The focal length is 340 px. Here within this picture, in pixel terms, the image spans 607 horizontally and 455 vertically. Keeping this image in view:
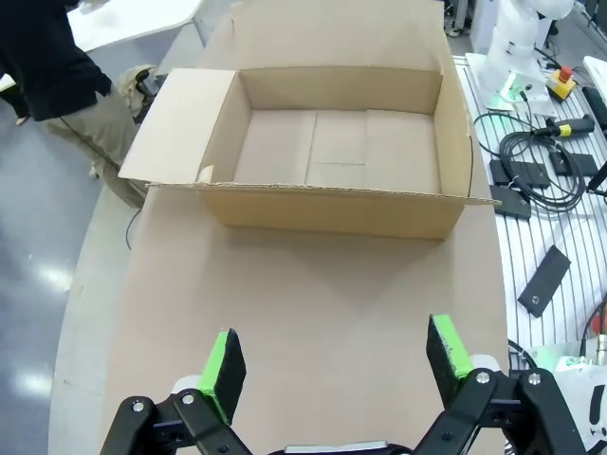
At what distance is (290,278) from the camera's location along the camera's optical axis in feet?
1.606

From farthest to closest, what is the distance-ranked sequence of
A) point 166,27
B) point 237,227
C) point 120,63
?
point 120,63, point 166,27, point 237,227

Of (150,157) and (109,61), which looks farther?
(109,61)

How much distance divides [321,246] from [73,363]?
1595 mm

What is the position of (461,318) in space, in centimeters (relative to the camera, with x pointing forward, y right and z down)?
(43.1, 22.2, 12.1)

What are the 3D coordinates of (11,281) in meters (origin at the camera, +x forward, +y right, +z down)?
(1.632, -1.871, 0.325)

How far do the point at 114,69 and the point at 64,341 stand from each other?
217.2 centimetres

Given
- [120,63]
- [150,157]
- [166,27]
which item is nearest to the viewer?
[150,157]

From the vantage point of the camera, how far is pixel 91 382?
51.92 inches

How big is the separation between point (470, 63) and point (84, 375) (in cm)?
202.3

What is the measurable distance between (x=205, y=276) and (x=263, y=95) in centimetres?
33.9

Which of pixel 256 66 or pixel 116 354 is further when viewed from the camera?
pixel 256 66

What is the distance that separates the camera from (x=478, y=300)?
1.435 feet

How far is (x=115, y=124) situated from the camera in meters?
1.070

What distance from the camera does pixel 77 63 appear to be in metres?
0.806

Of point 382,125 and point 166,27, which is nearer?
point 382,125

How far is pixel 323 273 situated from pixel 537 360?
1.431 ft

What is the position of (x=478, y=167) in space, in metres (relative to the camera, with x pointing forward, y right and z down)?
(0.527, 0.303, -0.109)

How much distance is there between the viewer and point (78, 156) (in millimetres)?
1980

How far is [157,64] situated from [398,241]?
8.375 feet

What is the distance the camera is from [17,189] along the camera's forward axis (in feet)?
6.471

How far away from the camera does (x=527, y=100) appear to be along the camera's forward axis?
27.72 inches

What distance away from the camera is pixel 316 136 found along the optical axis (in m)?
0.593
